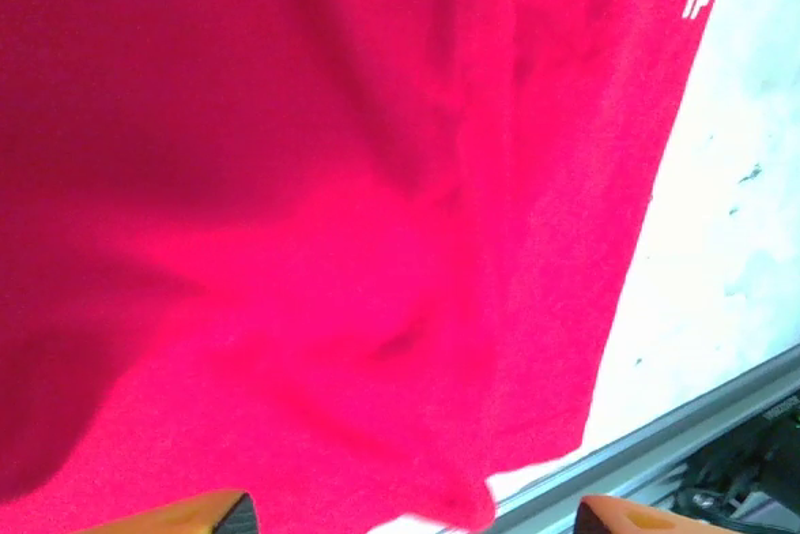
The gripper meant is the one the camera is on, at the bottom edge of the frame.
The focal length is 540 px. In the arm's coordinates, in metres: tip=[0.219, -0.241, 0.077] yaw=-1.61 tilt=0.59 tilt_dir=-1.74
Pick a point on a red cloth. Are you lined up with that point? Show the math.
Red cloth: pixel (312, 236)
Going straight down, the gripper lands at: (291, 364)
Offset right in the image ≈ 0.009 m
Offset up in the image ≈ 0.032 m
Image right, in the arm's axes = (cos(yaw), sin(yaw)) = (cos(-1.61), sin(-1.61)) = (-0.039, -0.999)
Image up, in the arm's axes = (-sin(yaw), cos(yaw)) = (0.999, -0.039)
Move = offset right × image right + offset up × image up = 0.009 × (-0.039, -0.999) + 0.032 × (0.999, -0.039) = (0.032, -0.010) m
New position = tip + move = (0.219, -0.241) + (0.032, -0.010) = (0.251, -0.251) m
Distance to move = √(0.032² + (-0.010)²) = 0.034 m
Lined up (within 0.02 m)? 0.034 ≥ 0.02, so no
